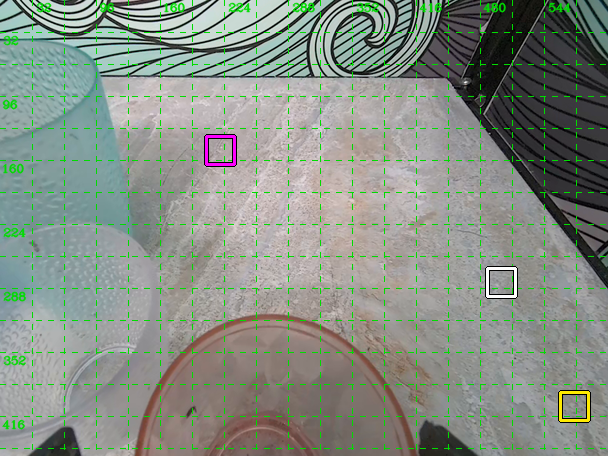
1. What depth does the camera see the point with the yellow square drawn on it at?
~20.2 cm
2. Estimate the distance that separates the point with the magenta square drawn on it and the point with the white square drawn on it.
~22.6 cm
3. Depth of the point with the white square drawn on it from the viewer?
~25.1 cm
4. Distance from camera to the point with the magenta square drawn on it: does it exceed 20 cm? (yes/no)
Yes
